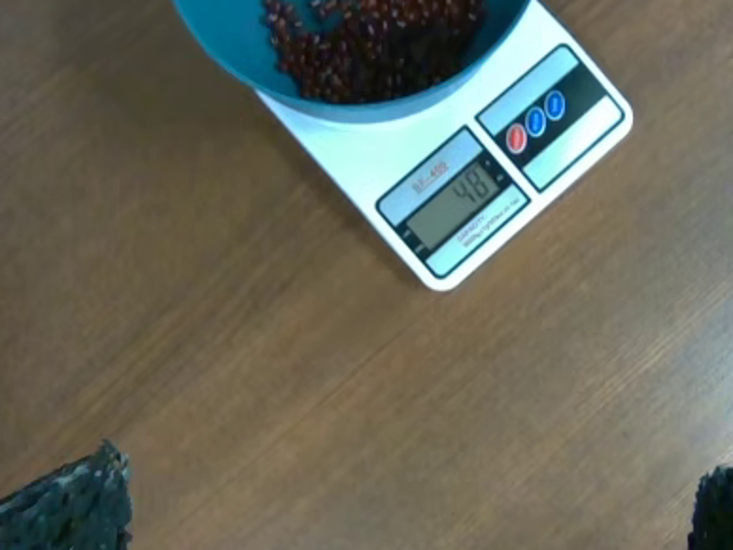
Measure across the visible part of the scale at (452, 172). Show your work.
Physical span ≈ 15.3 cm
Edge pixels: (350, 198), (555, 19)
Span in pixels = √((555 − 350)² + (198 − 19)²) = 272 px
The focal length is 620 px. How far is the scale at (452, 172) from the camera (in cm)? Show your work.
Distance from the camera = focal length × physical span / span in pixels = 620 × 15.3 / 272 = 34.9 cm
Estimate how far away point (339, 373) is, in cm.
34.3
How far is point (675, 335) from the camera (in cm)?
34.4
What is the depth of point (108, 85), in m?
0.365
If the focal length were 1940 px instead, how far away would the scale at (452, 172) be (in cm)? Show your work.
Distance from the camera = focal length × physical span / span in pixels = 1940 × 15.3 / 272 = 109.1 cm
